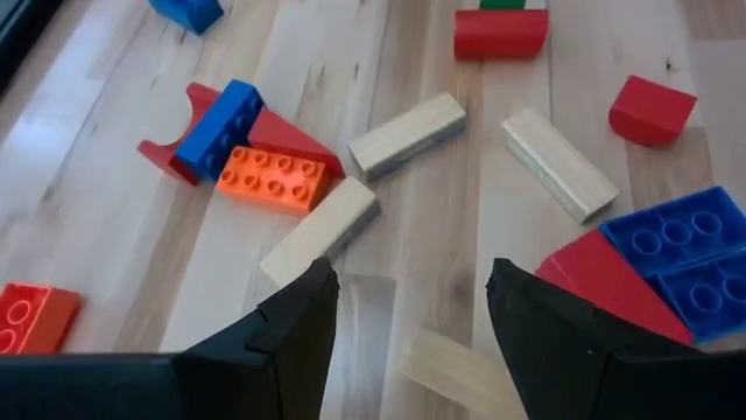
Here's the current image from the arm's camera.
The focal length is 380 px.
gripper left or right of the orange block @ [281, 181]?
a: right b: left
a
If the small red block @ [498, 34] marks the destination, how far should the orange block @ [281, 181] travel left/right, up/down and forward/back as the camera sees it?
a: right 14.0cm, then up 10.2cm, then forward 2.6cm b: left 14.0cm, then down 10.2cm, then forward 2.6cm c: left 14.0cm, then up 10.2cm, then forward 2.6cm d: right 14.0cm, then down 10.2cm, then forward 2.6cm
a
